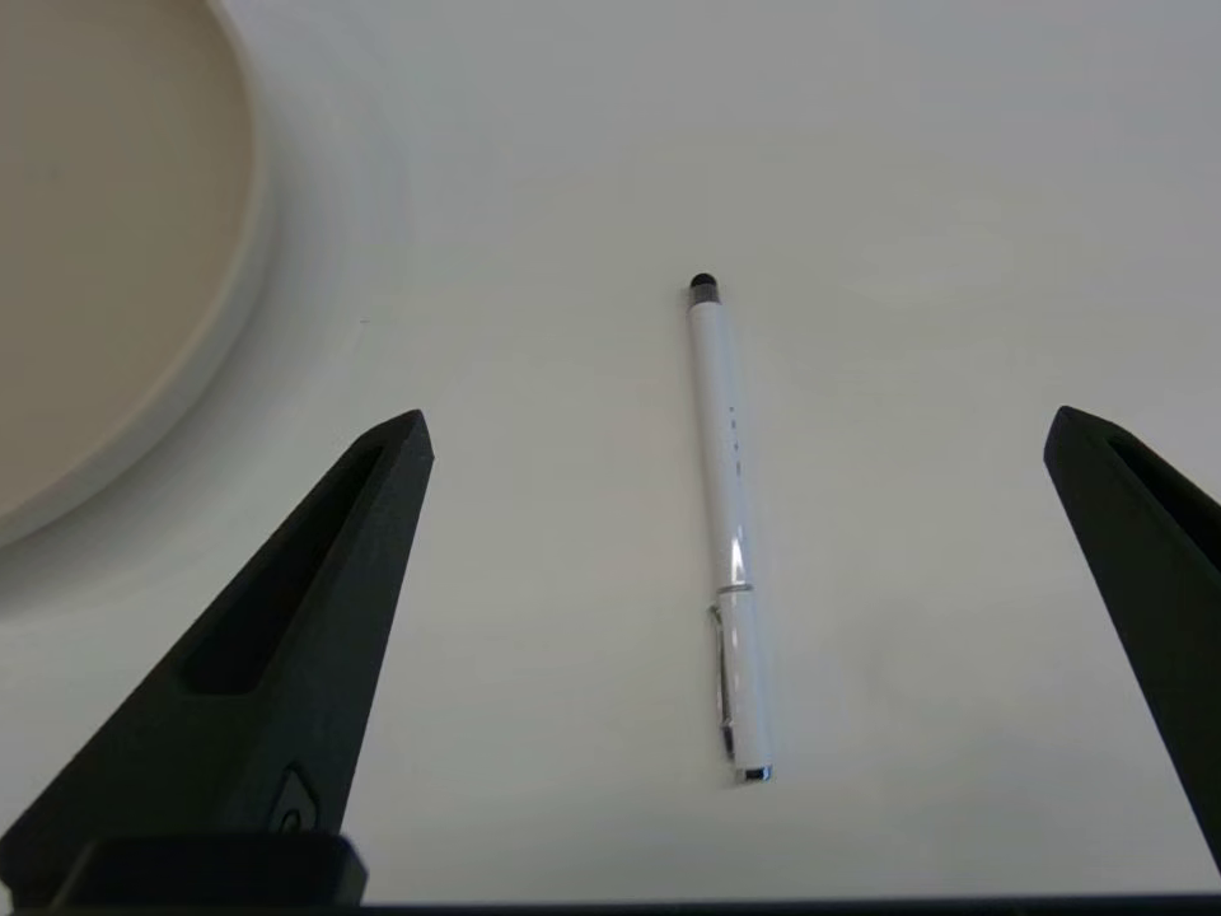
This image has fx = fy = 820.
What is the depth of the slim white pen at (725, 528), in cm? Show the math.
Real span ≈ 14.5 cm
Edges: (702, 273), (748, 782)
Span in pixels = √((748 − 702)² + (782 − 273)²) = 511 px
Depth = focal length × real span / span in pixels = 820 × 14.5 / 511 = 23.3 cm
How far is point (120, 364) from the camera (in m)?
0.223
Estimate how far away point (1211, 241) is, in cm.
27.1
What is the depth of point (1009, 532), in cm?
23.6
